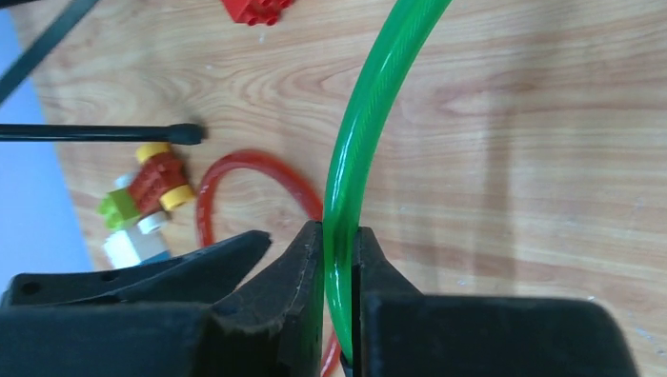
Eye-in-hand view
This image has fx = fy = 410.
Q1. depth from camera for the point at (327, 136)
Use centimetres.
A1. The point at (327, 136) has a depth from the camera of 27.1 cm.

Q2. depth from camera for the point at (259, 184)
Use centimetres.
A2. The point at (259, 184) has a depth from the camera of 32.7 cm.

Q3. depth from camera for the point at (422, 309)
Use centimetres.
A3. The point at (422, 309) has a depth from the camera of 3.3 cm.

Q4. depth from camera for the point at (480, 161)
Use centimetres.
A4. The point at (480, 161) has a depth from the camera of 21.2 cm.

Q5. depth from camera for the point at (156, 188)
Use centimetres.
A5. The point at (156, 188) has a depth from the camera of 36.8 cm.

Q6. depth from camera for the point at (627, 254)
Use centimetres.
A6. The point at (627, 254) has a depth from the camera of 18.3 cm.

